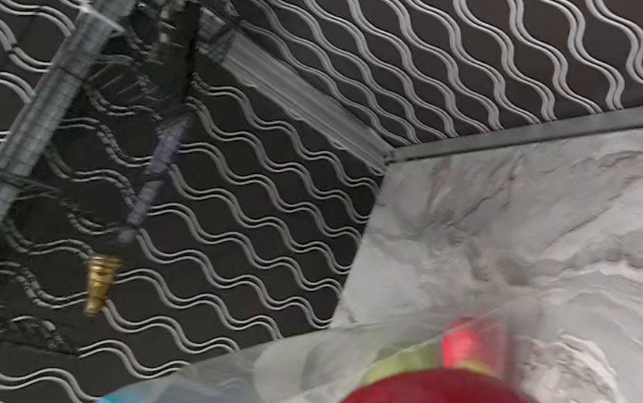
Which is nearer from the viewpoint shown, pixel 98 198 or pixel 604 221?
pixel 604 221

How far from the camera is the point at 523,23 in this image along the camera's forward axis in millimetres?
452

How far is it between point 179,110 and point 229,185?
0.146 metres

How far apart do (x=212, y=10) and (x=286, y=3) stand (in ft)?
0.268

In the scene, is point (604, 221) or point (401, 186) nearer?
point (604, 221)

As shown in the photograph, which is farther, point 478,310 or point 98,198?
point 98,198

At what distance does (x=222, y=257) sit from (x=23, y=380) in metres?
0.233

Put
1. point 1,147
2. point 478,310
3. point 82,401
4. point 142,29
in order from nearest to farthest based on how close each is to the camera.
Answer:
point 478,310, point 1,147, point 82,401, point 142,29

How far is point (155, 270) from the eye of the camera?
0.685 m

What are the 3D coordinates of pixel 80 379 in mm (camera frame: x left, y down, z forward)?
(256, 187, 643)

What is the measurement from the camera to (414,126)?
73.2 centimetres

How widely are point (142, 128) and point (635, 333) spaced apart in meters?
0.589

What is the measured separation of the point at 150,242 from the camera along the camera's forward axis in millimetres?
683

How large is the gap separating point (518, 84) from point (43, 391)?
0.601 m

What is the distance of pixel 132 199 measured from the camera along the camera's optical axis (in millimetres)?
677

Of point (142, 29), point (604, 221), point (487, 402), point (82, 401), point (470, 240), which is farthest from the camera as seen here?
point (142, 29)

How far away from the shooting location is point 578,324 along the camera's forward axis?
1.287 ft

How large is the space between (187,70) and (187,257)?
9.04 inches

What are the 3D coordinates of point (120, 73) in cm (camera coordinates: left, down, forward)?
(22.5, -14.1, 67.9)

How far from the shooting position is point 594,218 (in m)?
0.422

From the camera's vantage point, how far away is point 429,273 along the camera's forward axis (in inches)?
23.03

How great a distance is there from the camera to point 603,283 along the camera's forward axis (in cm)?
38.6

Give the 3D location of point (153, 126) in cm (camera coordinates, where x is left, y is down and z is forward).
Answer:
(19.5, -8.6, 69.4)
